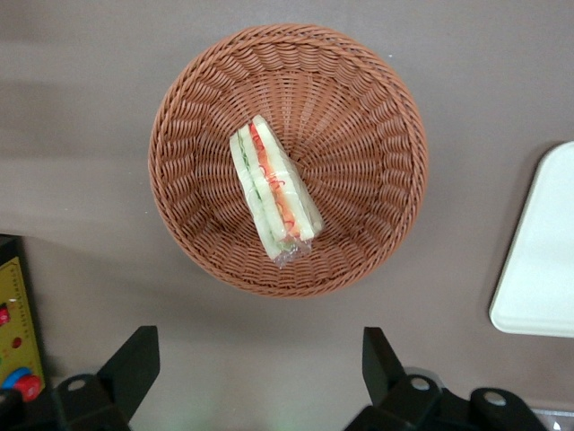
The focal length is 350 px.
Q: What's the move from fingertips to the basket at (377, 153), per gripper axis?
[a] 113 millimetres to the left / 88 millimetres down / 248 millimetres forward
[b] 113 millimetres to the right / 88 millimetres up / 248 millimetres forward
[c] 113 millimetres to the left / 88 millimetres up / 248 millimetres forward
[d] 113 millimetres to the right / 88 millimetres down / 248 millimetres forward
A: b
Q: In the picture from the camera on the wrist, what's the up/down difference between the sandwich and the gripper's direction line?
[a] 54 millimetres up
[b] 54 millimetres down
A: a
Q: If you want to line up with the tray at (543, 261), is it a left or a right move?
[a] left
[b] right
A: b
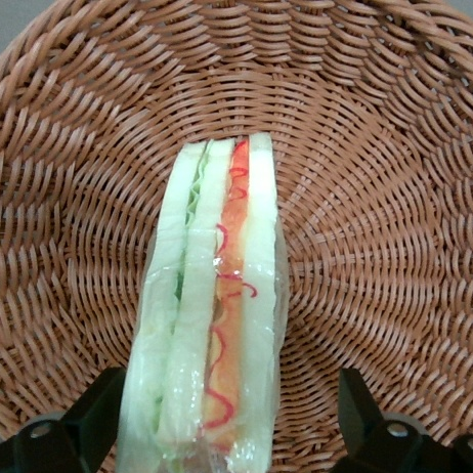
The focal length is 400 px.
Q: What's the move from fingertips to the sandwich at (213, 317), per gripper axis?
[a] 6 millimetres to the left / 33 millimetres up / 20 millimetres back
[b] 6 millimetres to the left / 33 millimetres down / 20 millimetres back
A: a
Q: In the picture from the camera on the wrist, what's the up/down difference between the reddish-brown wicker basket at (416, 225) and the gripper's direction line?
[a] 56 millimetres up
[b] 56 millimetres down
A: a
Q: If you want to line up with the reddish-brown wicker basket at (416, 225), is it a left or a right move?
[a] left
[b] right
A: b
